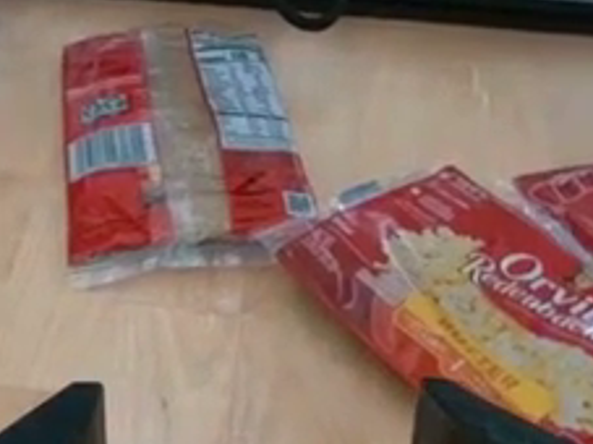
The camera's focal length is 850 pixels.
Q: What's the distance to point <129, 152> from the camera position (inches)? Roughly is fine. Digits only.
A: 14
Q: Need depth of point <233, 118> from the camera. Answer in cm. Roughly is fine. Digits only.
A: 39
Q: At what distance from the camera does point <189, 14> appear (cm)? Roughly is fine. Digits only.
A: 48
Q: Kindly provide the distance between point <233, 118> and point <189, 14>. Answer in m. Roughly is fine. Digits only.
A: 0.12
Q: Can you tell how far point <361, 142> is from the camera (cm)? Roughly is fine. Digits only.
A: 41
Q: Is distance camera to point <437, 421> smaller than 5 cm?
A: No
